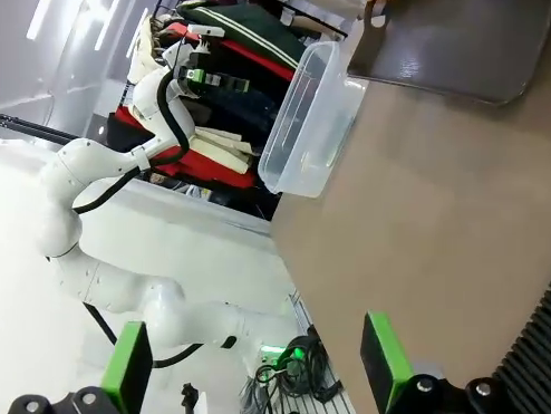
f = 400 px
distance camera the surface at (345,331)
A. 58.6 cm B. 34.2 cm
A
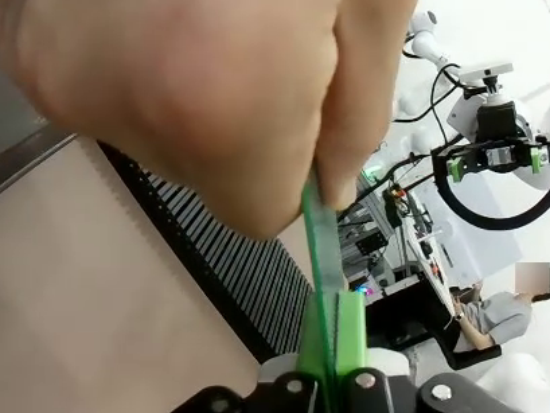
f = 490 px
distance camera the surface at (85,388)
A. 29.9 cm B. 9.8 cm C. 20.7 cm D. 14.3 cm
A
